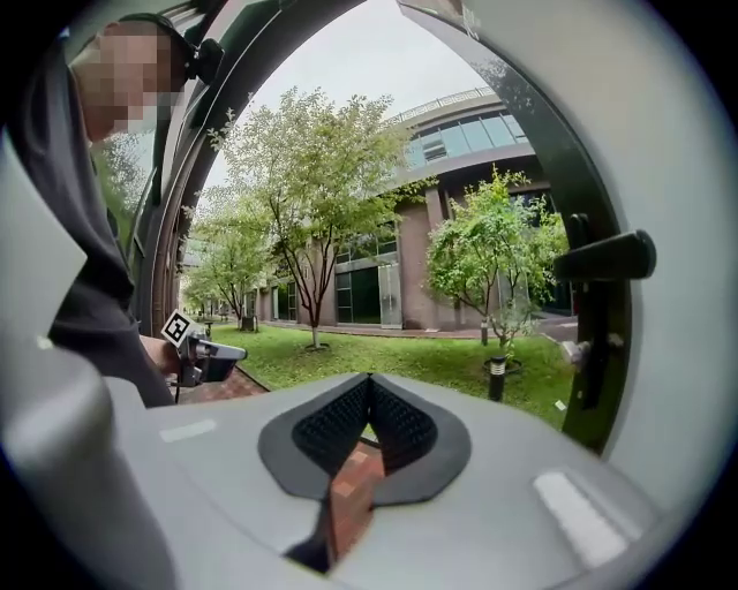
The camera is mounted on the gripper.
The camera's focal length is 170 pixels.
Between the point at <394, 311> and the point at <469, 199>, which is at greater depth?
the point at <394, 311>
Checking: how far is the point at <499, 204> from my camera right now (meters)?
about 1.93 m
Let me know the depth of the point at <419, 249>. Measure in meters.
about 6.36 m
